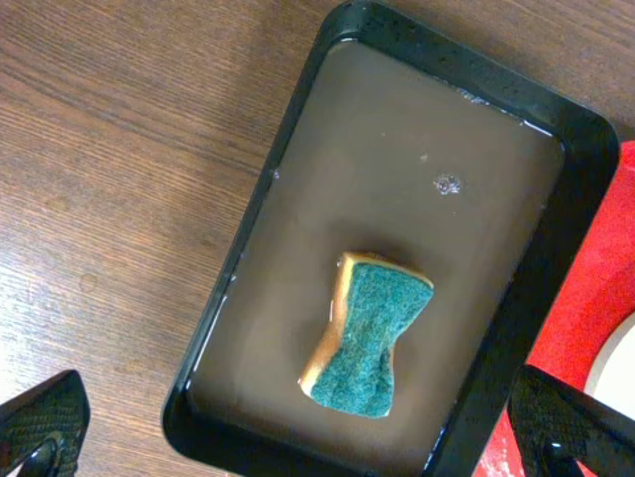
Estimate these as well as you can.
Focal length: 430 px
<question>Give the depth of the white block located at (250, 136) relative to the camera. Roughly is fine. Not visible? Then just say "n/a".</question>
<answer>n/a</answer>
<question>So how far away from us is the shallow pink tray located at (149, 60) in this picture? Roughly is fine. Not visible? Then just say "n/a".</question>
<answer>n/a</answer>
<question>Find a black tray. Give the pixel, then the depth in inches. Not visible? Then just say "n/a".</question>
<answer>(565, 239), 10 inches</answer>
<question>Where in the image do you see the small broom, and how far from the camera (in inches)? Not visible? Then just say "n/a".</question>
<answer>n/a</answer>
